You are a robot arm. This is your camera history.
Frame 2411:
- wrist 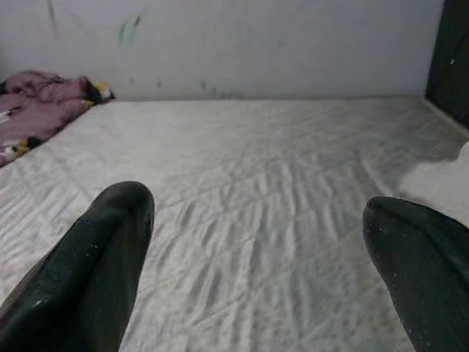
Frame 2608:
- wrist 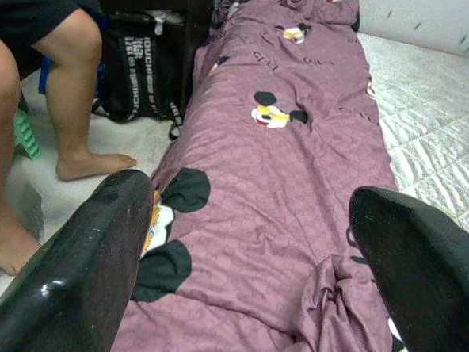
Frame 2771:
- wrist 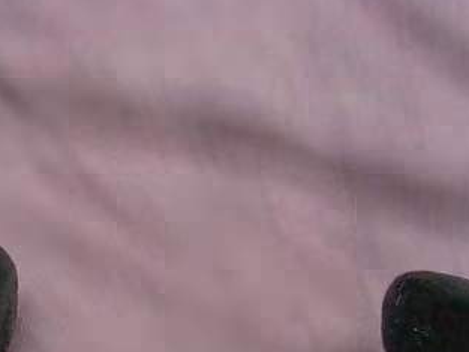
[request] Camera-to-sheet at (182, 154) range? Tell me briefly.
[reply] 13.9 cm from the camera.
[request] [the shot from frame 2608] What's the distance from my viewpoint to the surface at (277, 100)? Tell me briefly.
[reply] I'd say 75.7 cm.
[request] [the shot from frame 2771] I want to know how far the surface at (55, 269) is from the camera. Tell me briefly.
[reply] It's roughly 10.9 cm from the lens.
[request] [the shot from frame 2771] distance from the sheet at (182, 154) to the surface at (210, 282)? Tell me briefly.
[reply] That's roughly 3.5 cm.
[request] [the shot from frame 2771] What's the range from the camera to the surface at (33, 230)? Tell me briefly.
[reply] About 11.4 cm from the camera.
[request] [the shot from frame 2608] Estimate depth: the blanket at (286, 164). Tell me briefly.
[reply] It's about 60.0 cm away.
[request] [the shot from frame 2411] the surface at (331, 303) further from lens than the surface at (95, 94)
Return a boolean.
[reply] false
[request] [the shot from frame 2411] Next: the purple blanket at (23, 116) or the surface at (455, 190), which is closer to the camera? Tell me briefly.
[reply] The closer one is the surface at (455, 190).
